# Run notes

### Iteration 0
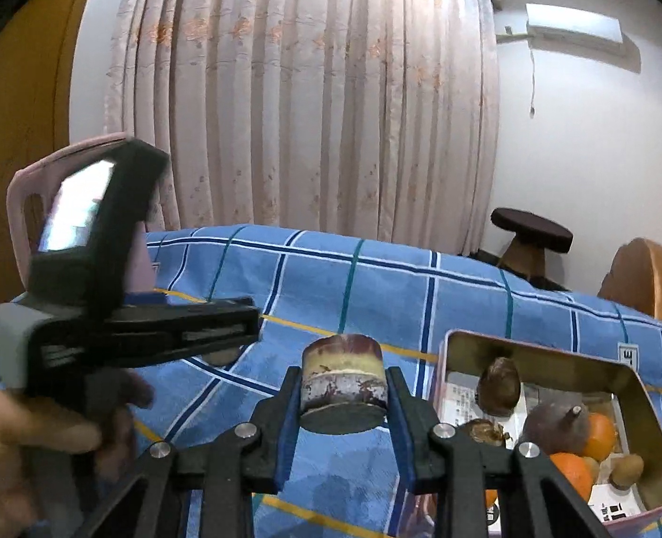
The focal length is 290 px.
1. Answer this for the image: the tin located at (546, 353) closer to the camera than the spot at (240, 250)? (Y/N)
Y.

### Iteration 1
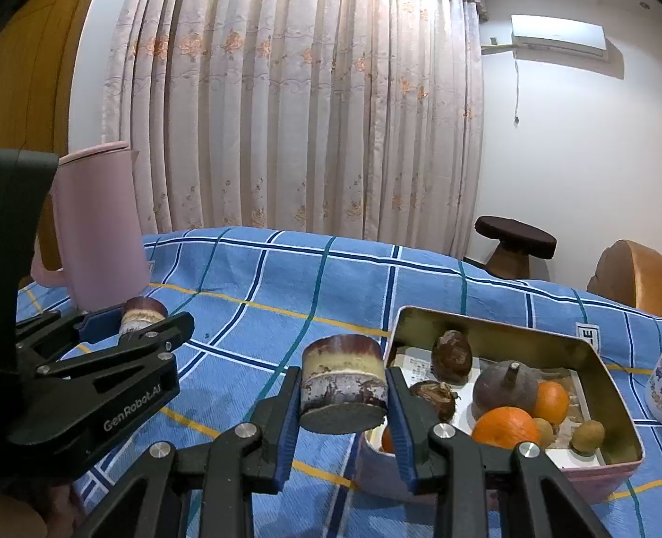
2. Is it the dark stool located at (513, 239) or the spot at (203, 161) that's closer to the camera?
spot at (203, 161)
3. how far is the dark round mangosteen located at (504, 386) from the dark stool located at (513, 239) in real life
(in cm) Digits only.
178.4

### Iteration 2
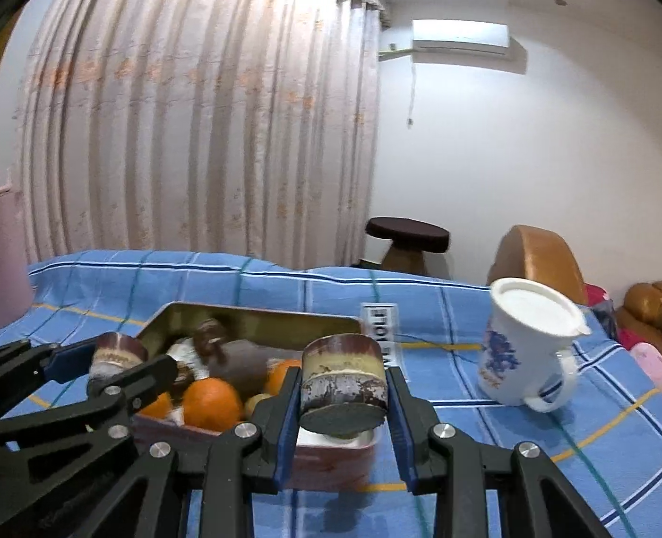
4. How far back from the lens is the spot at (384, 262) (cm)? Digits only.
208.8
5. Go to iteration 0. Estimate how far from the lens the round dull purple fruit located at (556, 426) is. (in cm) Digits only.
11.6

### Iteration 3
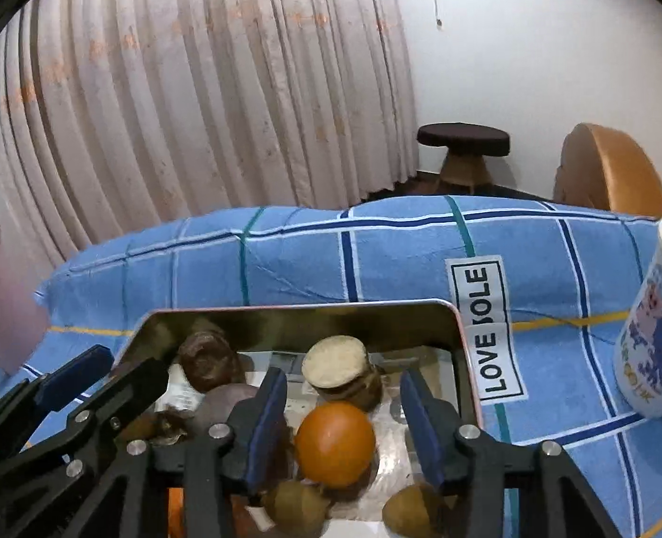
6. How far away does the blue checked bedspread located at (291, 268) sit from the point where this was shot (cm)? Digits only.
19.2

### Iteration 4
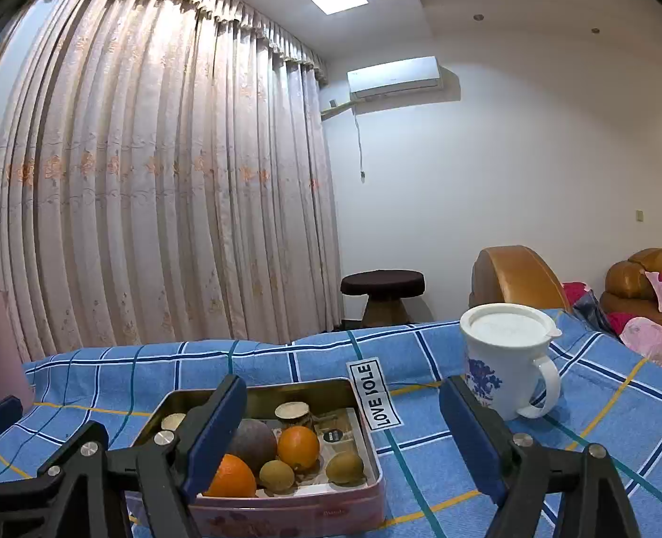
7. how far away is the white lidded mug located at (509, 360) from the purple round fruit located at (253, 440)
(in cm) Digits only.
22.2
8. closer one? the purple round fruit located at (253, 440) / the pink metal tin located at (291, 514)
pink metal tin
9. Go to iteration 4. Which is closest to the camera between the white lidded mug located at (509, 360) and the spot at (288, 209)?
white lidded mug located at (509, 360)

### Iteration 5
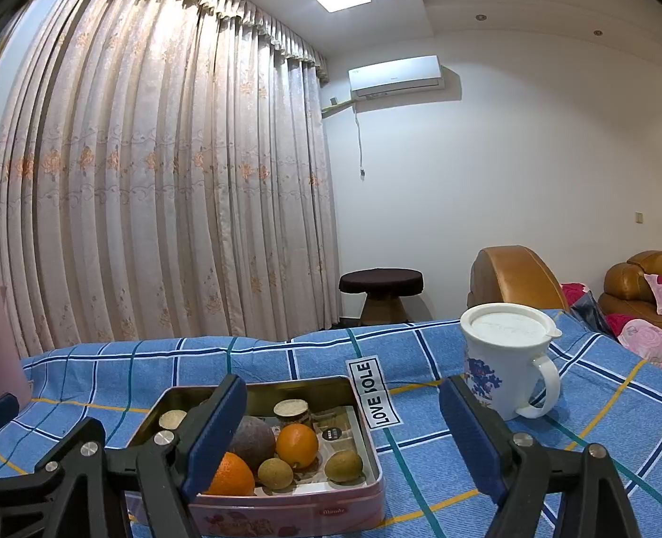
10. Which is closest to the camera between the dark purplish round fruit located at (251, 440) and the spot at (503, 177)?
dark purplish round fruit located at (251, 440)
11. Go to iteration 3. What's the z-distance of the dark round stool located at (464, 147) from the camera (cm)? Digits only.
148.9
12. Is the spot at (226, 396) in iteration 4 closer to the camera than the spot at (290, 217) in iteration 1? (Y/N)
Y.
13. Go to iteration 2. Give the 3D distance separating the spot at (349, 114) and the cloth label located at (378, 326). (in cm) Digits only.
208.2
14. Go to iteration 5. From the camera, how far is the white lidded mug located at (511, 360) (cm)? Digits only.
20.2
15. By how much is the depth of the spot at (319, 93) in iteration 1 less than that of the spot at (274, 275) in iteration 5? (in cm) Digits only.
77.2
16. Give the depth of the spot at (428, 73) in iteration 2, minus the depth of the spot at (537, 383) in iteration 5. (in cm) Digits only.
174.2
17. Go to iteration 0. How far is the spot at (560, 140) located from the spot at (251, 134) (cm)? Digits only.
217.7
